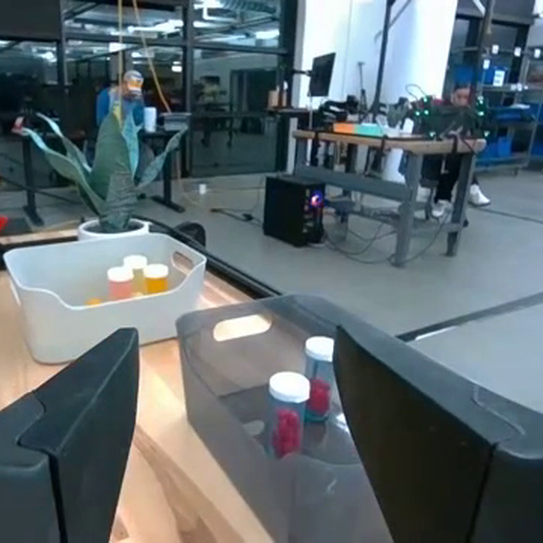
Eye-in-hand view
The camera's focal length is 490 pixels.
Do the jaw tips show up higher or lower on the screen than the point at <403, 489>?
Higher

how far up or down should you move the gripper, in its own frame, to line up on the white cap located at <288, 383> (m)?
0.126m down

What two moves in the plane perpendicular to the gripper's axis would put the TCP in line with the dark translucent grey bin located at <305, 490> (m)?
0.041m to the right, 0.133m down

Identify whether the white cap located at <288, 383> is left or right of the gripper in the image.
Right

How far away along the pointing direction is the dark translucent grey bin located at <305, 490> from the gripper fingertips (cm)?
~9.4cm

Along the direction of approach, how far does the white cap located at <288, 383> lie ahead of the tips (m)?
~0.176m

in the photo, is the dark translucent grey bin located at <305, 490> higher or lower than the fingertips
Lower

